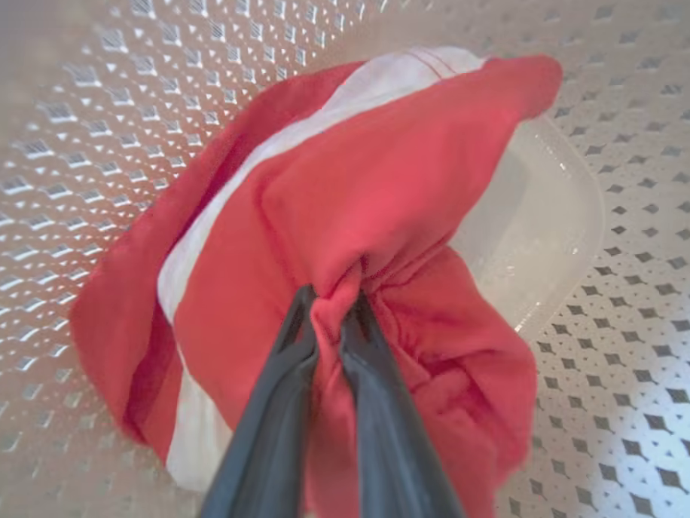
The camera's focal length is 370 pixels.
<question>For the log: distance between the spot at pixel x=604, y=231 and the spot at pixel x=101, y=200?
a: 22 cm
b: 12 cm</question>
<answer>a</answer>
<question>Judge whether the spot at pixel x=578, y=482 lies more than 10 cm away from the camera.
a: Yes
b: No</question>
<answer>a</answer>
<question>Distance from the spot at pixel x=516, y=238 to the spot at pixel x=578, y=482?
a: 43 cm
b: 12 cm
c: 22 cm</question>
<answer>b</answer>
